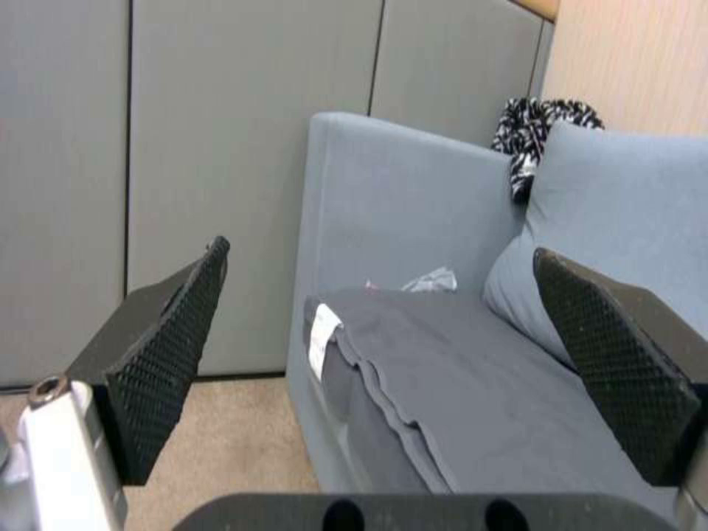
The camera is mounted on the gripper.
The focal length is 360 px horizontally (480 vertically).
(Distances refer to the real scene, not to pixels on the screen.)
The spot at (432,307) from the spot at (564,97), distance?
Around 73.8 cm
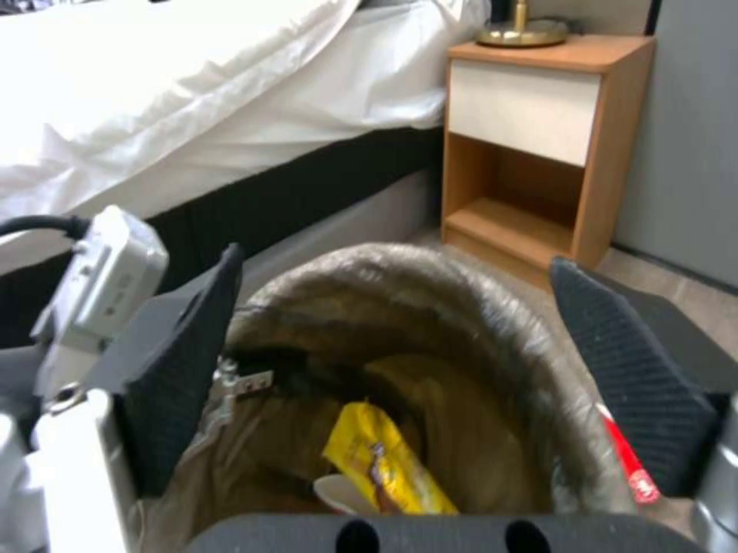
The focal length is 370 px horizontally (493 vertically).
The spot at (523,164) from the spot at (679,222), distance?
Around 42.4 cm
